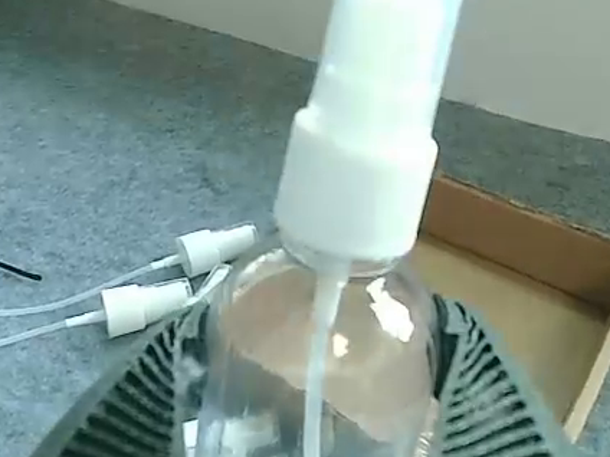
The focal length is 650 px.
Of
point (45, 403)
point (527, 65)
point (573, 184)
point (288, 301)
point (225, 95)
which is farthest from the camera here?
point (225, 95)

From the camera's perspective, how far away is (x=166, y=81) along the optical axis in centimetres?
52.7

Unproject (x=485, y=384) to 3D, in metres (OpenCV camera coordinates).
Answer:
(0.027, 0.023, 0.096)

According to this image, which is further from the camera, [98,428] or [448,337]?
[448,337]

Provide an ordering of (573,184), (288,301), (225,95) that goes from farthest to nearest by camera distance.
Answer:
(225,95) → (573,184) → (288,301)

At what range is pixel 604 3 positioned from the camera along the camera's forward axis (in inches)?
15.87

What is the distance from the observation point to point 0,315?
33.1 centimetres

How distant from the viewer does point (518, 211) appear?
0.329m

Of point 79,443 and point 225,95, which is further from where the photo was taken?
point 225,95

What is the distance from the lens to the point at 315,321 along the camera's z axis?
10.3 centimetres

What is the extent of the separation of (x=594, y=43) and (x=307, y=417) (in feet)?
1.311

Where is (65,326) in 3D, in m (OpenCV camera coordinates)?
(-0.116, 0.047, 0.325)

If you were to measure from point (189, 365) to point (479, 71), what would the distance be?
424mm

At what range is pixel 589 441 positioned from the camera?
274 mm

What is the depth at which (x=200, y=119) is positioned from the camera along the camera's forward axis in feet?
1.573

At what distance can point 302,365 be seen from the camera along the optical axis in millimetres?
104

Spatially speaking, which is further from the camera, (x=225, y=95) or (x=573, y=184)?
(x=225, y=95)

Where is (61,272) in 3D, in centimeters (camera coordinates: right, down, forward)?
(-12.9, 2.3, 35.5)

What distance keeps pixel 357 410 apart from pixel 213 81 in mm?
454

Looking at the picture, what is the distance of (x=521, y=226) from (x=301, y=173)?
10.36 inches

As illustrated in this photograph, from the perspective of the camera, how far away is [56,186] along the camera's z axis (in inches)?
16.40

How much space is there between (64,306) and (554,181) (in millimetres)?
305

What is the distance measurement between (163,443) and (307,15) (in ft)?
1.626
